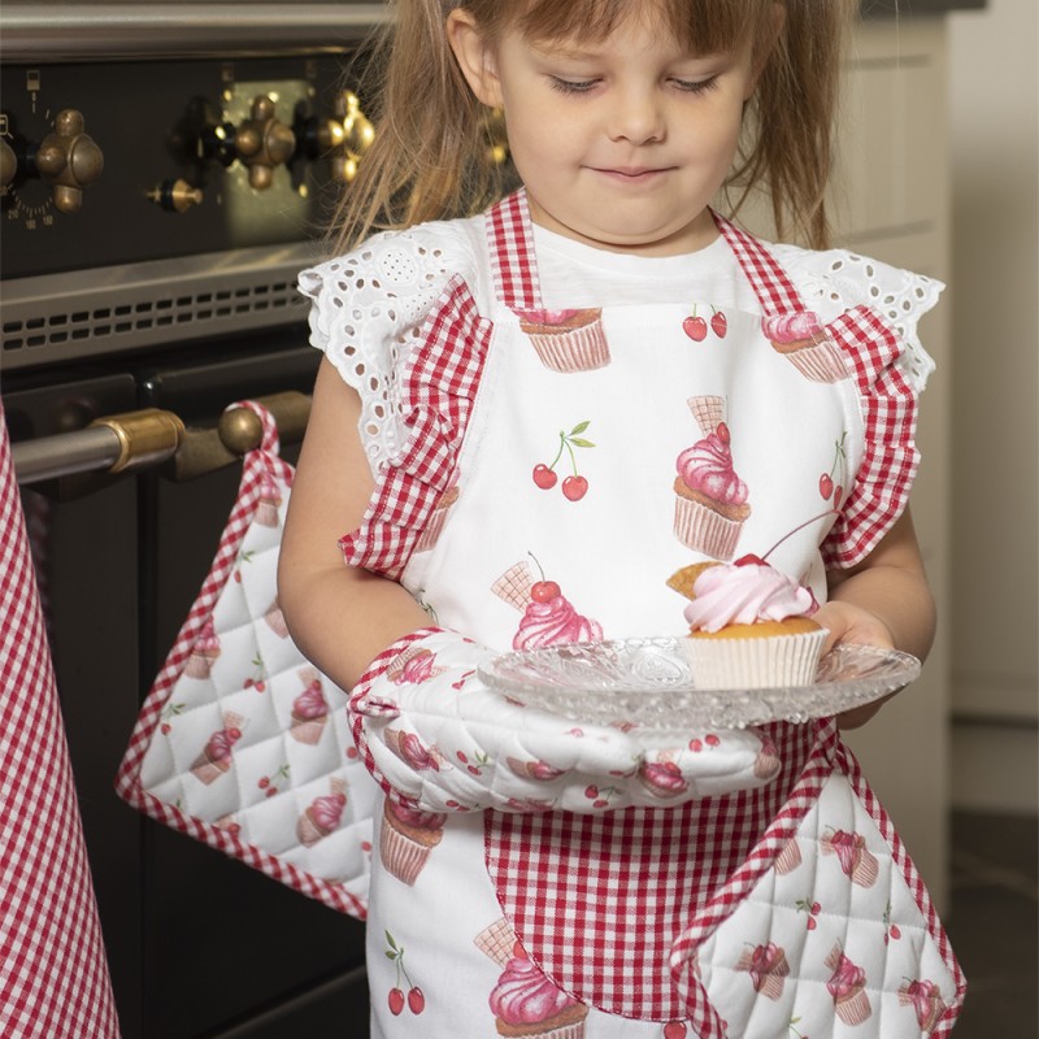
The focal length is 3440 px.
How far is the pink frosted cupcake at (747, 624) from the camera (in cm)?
138.6
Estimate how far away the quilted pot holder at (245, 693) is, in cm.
164.1
